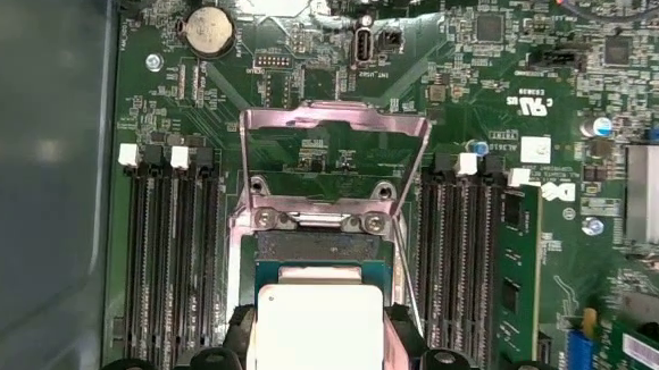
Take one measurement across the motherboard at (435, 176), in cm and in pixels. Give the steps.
Actual size ≈ 22.7 cm
Endpoints: (113, 165), (628, 184)
Size in pixels = sqrt((628 - 113)^2 + (184 - 165)^2) = 515 px
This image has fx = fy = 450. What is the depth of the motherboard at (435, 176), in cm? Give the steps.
Depth = focal length * actual size / size in pixels = 450 * 22.7 / 515 = 19.8 cm
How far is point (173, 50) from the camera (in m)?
0.198
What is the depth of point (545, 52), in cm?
19.1
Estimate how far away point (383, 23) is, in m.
0.200
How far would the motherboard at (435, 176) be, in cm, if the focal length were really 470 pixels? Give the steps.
Depth = focal length * actual size / size in pixels = 470 * 22.7 / 515 = 20.7 cm
